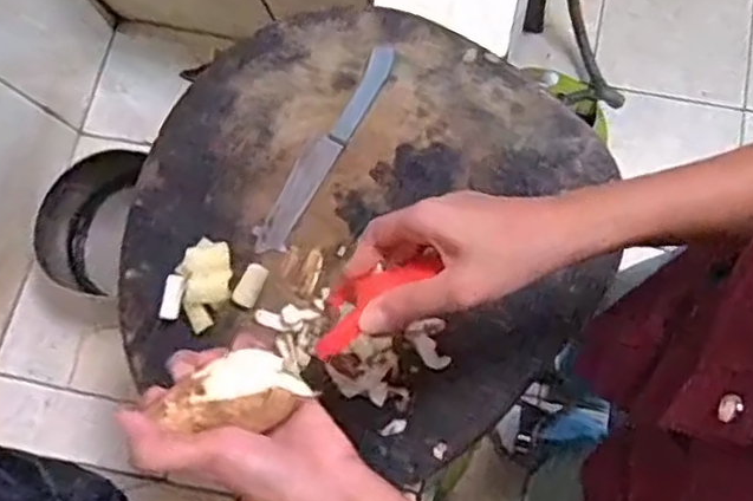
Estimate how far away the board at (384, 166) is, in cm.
57.4
